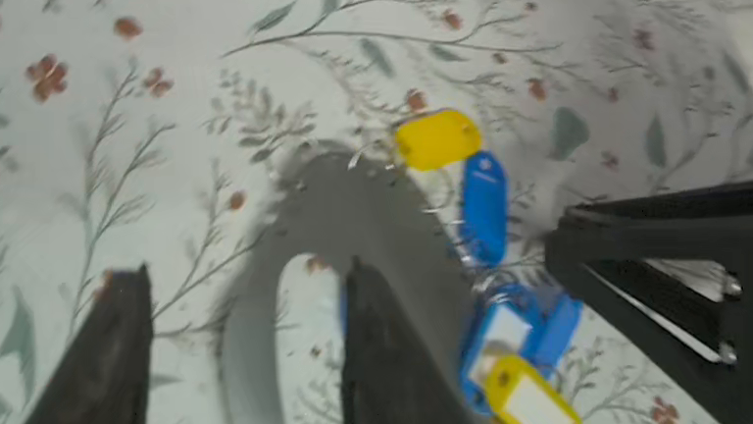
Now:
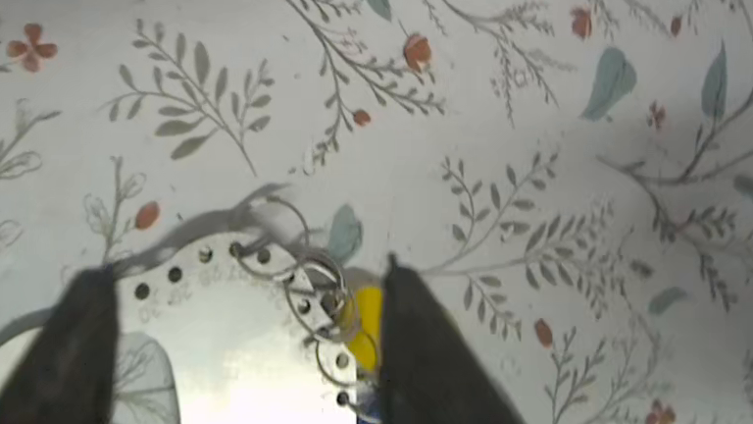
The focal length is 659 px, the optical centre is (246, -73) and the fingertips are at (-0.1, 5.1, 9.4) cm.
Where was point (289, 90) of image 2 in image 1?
[327, 122]
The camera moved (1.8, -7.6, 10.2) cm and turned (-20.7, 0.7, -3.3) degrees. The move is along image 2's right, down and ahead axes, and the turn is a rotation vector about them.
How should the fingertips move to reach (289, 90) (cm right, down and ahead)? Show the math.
In image 1: (327, 122)
Lens distortion: small
Corrected for the turn = (327, 122) rotated by (20.7, -0.7, 3.3) degrees = (312, -118)
Shift in y = -118 - 90 = -208 px
Pixels from centre = -118 - (-73) = -45 px
Depth = (focal length * move down - pixels from centre * move ahead) / shift = (659 * (-7.6) - (-45) * 10.2) / (-208) = (-5008.4 - (-459)) / (-208) = -4549.4 / (-208) = 21.9 cm
Right of the camera ≈ 1.5 cm
Down from the camera ≈ 5.1 cm
Offset = (right, down, depth) - fingertips = (1.5, 5.1, 21.9) - (-0.1, 5.1, 9.4) = (1.6, 0.0, 12.5) cm
Would the fingertips close on that exact spot? no
